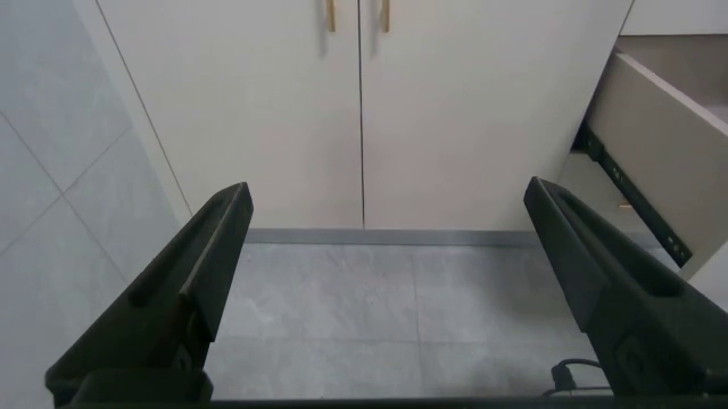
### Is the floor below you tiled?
Yes, it's tiled.

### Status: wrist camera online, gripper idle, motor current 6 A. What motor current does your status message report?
The reported motor current is 6 A.

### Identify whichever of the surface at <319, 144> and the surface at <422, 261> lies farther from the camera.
The surface at <422, 261> is the more distant one.

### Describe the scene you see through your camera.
Your two black gripper fingers frame a view of a pale cabinet with two closed doors standing above a grey tiled floor. On the right, a drawer is pulled open, and a dark cable lies on the floor near the bottom of the view.

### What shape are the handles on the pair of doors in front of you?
They are slim, straight vertical bars.

